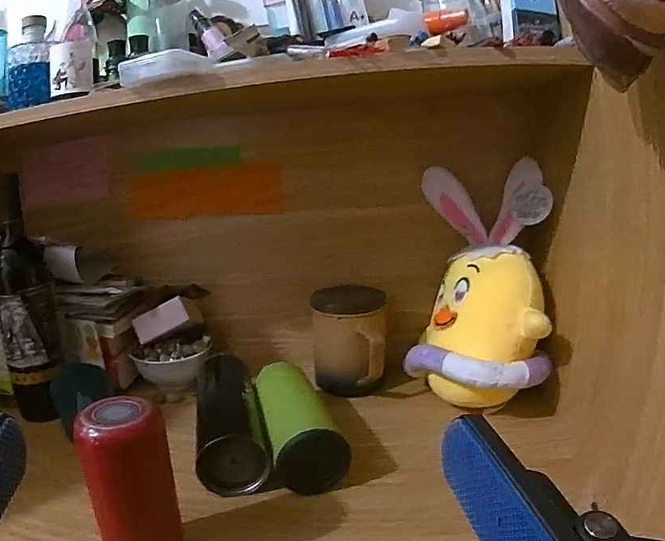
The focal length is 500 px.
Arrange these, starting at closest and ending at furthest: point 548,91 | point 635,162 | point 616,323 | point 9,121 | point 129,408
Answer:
1. point 129,408
2. point 635,162
3. point 616,323
4. point 9,121
5. point 548,91

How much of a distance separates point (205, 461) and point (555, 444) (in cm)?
34.8

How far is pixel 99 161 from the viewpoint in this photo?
629 millimetres

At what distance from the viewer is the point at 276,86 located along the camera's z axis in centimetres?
41.0

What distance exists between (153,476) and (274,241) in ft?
1.313

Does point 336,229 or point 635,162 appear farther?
point 336,229

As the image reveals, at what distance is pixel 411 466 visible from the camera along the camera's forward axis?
1.457 feet

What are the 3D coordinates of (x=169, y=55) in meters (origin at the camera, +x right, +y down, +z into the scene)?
(-0.127, -0.179, 0.366)

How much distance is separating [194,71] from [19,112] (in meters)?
0.188

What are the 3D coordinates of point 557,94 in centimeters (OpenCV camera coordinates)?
(24.5, -18.1, 46.3)

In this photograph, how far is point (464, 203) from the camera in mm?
585

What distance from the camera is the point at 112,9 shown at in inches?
20.60

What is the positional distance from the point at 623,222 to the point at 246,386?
1.308 feet

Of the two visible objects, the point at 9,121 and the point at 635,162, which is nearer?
the point at 635,162

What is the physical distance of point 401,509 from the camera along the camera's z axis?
0.383 m

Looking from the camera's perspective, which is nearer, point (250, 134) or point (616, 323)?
point (616, 323)

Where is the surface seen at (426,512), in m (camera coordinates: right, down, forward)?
(0.087, 0.198, 0.376)

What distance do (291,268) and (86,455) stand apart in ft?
1.350

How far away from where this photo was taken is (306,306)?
2.170 ft

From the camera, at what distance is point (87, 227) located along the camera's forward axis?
65.1cm

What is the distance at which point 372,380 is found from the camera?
22.95 inches

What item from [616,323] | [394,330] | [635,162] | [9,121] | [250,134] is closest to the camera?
[635,162]

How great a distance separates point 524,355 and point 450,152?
0.265 metres
